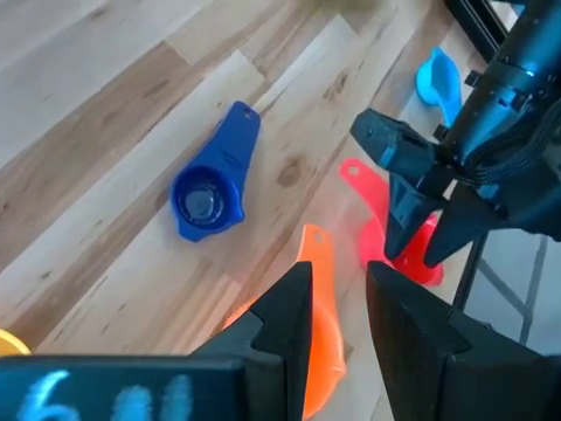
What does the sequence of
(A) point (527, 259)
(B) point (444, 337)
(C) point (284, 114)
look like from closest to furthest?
(B) point (444, 337), (C) point (284, 114), (A) point (527, 259)

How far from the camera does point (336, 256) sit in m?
0.360

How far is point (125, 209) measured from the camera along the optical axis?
27.8 cm

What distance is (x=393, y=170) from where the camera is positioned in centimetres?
22.5

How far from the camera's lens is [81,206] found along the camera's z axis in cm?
26.5

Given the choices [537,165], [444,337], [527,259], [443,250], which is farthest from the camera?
[527,259]

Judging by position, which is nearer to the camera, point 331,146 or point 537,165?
point 537,165

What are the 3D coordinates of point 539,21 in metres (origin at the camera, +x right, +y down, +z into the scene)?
(0.150, -0.110, 0.208)

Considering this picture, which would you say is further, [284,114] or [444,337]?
[284,114]

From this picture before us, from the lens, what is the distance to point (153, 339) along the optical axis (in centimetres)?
27.1

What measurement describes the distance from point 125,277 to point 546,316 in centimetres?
252.8

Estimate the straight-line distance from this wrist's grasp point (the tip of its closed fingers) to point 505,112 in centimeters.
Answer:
18.7

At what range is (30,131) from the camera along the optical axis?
10.21 inches

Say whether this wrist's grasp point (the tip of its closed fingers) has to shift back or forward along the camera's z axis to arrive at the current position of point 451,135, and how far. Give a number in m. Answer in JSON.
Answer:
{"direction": "forward", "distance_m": 0.146}

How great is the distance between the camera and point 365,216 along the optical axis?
38.8 centimetres

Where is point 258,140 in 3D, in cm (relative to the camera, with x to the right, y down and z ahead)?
(-1.9, -6.2, 34.3)

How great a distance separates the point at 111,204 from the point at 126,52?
0.394ft

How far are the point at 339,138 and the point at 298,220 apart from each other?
0.342 feet

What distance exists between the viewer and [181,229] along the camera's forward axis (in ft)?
0.892

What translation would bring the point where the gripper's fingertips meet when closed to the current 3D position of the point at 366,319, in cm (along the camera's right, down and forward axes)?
(6.6, 8.7, 25.7)

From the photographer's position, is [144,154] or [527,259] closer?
[144,154]

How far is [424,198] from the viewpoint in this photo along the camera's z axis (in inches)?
9.84

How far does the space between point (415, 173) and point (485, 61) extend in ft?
1.526

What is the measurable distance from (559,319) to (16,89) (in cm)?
276.2

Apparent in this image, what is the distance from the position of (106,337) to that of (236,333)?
229 millimetres

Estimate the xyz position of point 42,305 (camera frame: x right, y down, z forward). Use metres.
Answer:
(-0.147, 0.059, 0.244)

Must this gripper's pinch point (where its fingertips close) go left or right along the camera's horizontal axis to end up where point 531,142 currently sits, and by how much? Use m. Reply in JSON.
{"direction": "right", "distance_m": 0.131}
